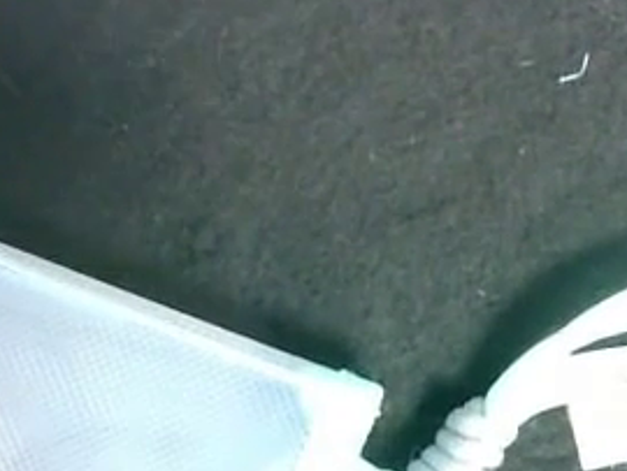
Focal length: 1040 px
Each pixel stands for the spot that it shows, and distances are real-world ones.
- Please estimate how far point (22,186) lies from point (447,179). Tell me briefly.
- Around 10.3cm, point to point.
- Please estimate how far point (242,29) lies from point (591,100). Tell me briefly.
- Around 8.7cm, point to point.
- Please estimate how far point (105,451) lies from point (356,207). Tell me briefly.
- Around 8.5cm, point to point.
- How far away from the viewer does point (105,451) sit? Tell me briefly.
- Looks like 25.3cm.
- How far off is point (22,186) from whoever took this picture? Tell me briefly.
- About 26.3cm.
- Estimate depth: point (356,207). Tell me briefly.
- 26.1cm.
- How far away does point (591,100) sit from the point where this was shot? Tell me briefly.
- 25.9cm.
